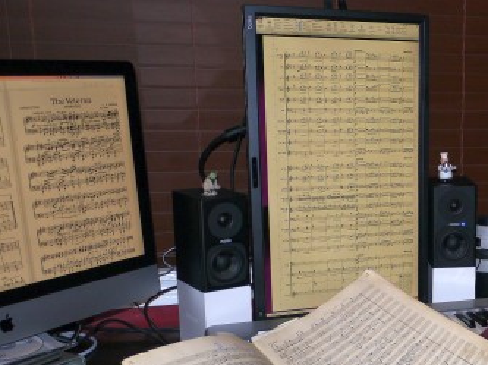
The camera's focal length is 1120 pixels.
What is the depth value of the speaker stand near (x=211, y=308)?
8.1 feet
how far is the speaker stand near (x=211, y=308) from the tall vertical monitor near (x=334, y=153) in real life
1.5 feet
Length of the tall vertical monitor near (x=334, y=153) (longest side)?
2.1 feet
